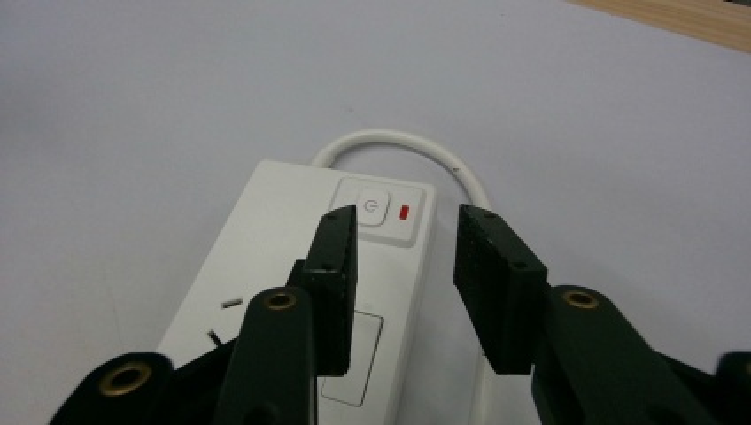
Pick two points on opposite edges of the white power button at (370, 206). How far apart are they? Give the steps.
Physical size ~ 1.2 cm
Edges: (357, 203), (384, 210)
Size in the image = sqrt((384 - 357)**2 + (210 - 203)**2) = 28 px
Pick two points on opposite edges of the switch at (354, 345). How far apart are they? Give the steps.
Physical size ~ 2.8 cm
Edges: (341, 400), (362, 314)
Size in the image = sqrt((362 - 341)**2 + (400 - 314)**2) = 89 px
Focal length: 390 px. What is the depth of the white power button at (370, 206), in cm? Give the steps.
Depth = focal length * physical size / size in the image = 390 * 1.2 / 28 = 16.7 cm
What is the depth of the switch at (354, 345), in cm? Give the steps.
Depth = focal length * physical size / size in the image = 390 * 2.8 / 89 = 12.3 cm
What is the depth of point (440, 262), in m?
0.171
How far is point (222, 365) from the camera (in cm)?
6.5
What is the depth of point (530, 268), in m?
0.072
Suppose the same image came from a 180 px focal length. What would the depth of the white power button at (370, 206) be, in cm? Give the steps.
Depth = focal length * physical size / size in the image = 180 * 1.2 / 28 = 7.7 cm
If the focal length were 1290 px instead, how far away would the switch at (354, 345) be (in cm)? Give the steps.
Depth = focal length * physical size / size in the image = 1290 * 2.8 / 89 = 40.6 cm
